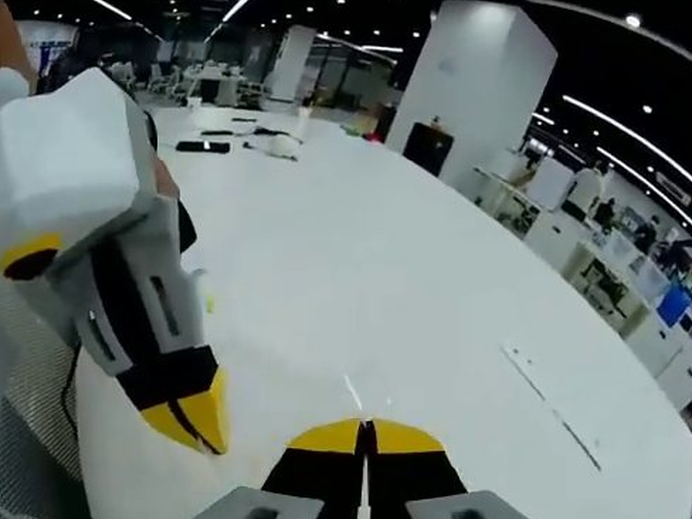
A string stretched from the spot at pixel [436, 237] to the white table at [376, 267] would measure 25.7 cm.
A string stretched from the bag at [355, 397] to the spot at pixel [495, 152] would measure 240.4 cm.
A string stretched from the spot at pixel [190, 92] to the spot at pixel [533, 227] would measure 504.1 cm.
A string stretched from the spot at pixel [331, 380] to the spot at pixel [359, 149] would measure 109.3 cm.
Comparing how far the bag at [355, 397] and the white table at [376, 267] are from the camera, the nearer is the bag.
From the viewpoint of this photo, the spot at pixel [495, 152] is 210.7 cm away.
